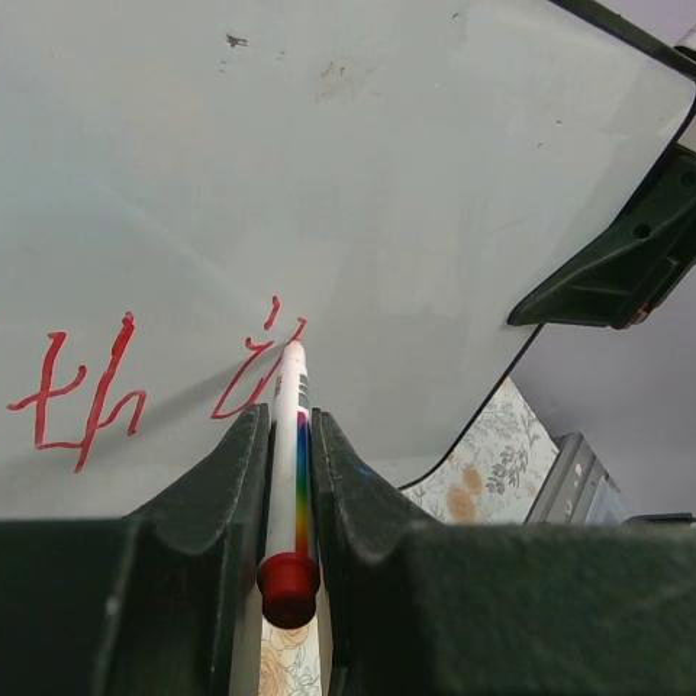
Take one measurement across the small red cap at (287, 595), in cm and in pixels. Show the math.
Physical span ≈ 1.1 cm
Opposite edges: (287, 553), (287, 628)
Span in pixels = 628 - 553 = 75 px
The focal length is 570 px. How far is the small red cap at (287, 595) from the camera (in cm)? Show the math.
Depth = focal length × physical span / span in pixels = 570 × 1.1 / 75 = 8.4 cm
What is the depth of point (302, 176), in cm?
16.3
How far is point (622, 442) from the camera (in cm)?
70.6
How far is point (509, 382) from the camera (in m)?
0.688
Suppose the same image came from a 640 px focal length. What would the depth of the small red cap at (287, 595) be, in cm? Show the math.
Depth = focal length × physical span / span in pixels = 640 × 1.1 / 75 = 9.4 cm
